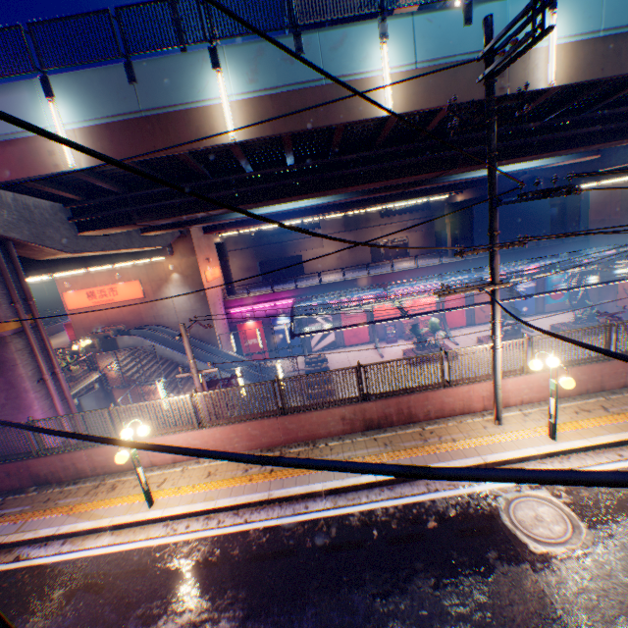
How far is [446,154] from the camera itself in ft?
42.5

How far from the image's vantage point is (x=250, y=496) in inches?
318

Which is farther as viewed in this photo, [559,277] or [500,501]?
[559,277]

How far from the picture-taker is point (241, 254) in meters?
51.2

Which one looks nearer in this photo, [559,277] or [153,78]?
[153,78]

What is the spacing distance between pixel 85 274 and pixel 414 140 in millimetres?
27613

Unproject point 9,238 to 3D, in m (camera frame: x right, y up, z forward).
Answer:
(-10.13, 2.50, 10.44)

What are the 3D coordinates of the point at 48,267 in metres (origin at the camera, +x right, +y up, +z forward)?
(-11.34, 1.99, 13.41)

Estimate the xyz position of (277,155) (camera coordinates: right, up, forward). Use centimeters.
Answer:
(-146, 627, 1243)

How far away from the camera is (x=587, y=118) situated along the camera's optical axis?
12.9m

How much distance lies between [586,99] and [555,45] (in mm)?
4401

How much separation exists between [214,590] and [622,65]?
17782mm

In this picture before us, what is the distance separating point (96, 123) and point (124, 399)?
55.5 ft

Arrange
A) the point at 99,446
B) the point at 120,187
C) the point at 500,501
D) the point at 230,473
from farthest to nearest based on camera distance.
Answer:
1. the point at 120,187
2. the point at 99,446
3. the point at 230,473
4. the point at 500,501

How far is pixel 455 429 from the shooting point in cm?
923

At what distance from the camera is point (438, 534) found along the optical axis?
6.52 metres

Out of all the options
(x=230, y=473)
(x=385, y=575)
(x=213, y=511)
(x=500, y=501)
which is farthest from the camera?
(x=230, y=473)

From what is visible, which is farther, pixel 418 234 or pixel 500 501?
pixel 418 234

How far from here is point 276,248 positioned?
51.4 m

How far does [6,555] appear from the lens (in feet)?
25.5

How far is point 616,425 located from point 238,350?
29708 mm

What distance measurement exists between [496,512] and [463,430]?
2572 millimetres

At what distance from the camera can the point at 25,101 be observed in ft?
30.6
